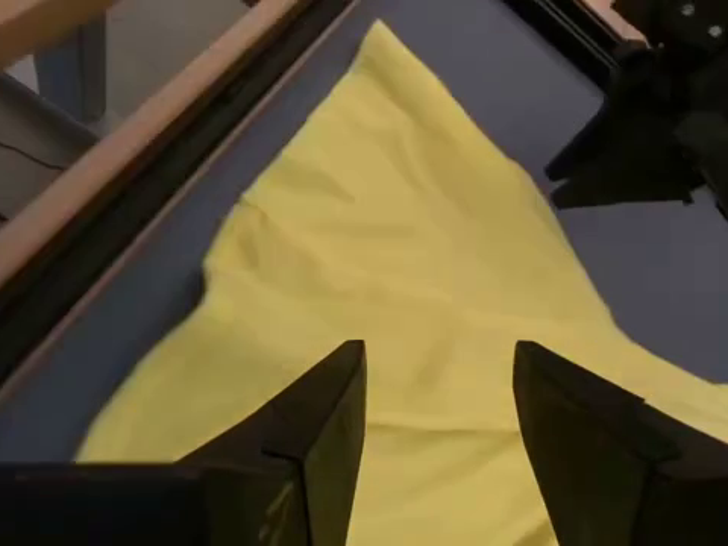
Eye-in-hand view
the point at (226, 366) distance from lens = 22.8 cm.
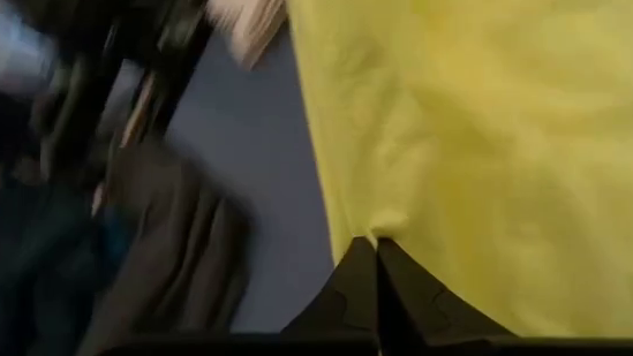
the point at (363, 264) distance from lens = 8.3 cm.
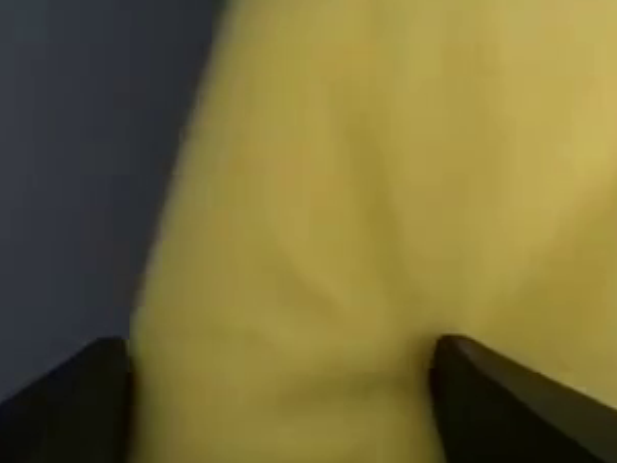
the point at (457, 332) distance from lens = 11.4 cm.
